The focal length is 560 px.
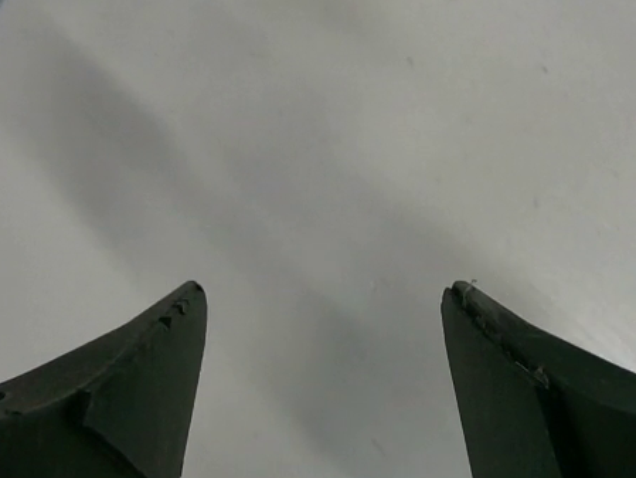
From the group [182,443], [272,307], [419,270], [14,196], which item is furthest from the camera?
[14,196]

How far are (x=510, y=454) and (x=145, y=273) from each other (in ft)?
0.914

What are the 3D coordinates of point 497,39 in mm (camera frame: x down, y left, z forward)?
(-109, -98, 296)

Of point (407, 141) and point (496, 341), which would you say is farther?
point (407, 141)

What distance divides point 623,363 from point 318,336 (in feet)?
0.485

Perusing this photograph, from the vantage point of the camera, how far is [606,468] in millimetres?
64

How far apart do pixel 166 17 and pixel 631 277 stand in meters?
0.319

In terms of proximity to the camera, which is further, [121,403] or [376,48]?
[376,48]

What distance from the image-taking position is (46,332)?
35.5cm

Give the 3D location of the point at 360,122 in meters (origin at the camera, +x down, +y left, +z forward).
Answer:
(-0.066, -0.024, 0.313)

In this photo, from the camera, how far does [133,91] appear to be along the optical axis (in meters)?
0.366

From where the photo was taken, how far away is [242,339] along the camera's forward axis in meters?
0.313

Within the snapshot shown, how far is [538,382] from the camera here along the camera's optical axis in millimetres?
84

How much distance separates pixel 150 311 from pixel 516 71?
9.58 inches

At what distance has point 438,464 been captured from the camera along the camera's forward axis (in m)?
0.272

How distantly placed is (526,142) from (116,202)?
0.812 ft

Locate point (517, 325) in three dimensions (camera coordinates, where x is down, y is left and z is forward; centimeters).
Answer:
(1.7, -3.9, 11.0)

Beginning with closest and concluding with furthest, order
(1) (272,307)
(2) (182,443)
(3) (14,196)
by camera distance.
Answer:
1. (2) (182,443)
2. (1) (272,307)
3. (3) (14,196)

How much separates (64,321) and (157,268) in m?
0.072

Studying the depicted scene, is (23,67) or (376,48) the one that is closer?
(376,48)

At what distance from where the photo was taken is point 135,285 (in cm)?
34.0

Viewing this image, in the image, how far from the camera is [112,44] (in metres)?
0.379

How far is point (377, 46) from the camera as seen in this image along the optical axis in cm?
31.8
